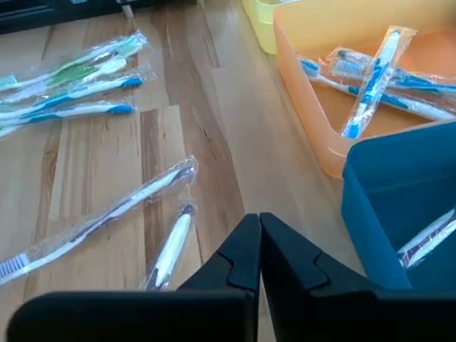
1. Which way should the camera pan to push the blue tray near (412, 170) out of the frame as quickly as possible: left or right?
Left.
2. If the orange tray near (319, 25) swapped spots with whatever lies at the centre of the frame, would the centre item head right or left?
Right.
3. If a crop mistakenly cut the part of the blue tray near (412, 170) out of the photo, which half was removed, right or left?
Right.
